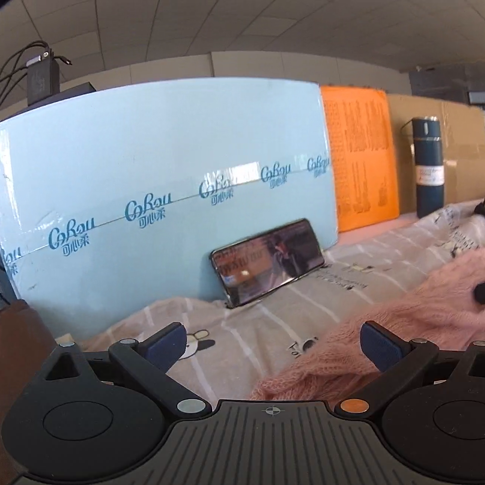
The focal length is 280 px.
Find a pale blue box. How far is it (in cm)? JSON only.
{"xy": [142, 168], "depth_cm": 25.4}
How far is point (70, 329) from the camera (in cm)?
22.7
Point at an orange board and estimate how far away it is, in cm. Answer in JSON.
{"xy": [363, 157], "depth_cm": 50.8}
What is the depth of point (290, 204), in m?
0.387
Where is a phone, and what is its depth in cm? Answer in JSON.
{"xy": [270, 261], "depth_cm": 35.6}
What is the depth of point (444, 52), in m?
3.215
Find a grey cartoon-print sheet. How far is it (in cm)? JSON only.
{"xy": [273, 298], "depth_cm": 32.3}
